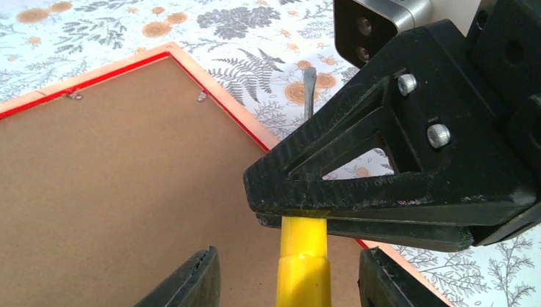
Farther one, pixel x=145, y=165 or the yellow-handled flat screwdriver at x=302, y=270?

pixel x=145, y=165

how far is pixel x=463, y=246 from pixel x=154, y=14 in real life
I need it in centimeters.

approximately 51.2 centimeters

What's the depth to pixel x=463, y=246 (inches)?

approximately 4.3 inches

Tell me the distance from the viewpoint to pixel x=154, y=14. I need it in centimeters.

approximately 48.6 centimeters

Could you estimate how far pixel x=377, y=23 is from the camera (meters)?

approximately 0.144 meters

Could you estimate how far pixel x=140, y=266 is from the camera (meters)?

approximately 0.244 meters

